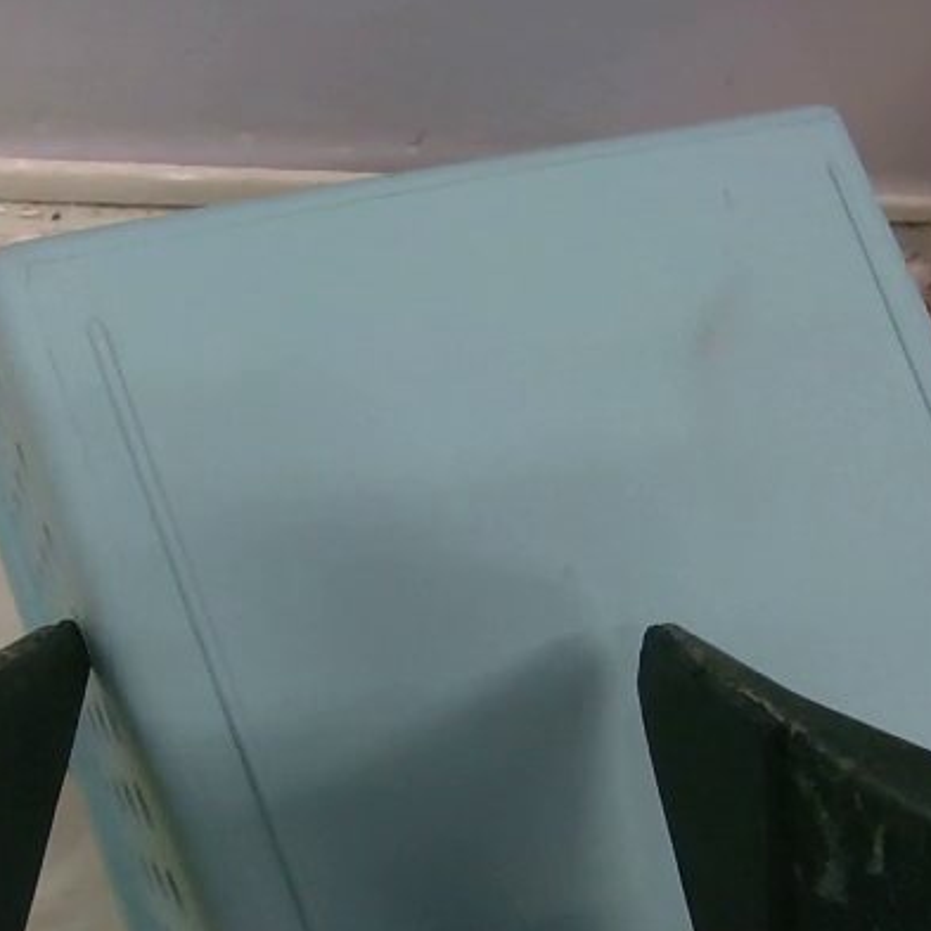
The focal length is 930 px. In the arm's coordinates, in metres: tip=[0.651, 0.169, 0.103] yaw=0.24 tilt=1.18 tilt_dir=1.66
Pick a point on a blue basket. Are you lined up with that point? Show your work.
Blue basket: pixel (363, 463)
Going straight down, the gripper lands at: (364, 649)
Error right in the picture ≈ -0.002 m
Error up in the picture ≈ 0.029 m
Picture right, in the arm's axes = (cos(yaw), sin(yaw)) = (cos(0.24), sin(0.24)) = (0.971, 0.238)
Picture up, in the arm's axes = (-sin(yaw), cos(yaw)) = (-0.238, 0.971)
Move = error right × picture right + error up × picture up = -0.002 × (0.971, 0.238) + 0.029 × (-0.238, 0.971) = (-0.009, 0.028) m
Goal = tip + move = (0.651, 0.169) + (-0.009, 0.028) = (0.642, 0.197) m
Distance to move = √((-0.009)² + 0.028²) = 0.029 m
Lined up (within 0.02 m)? 0.029 ≥ 0.02, so no
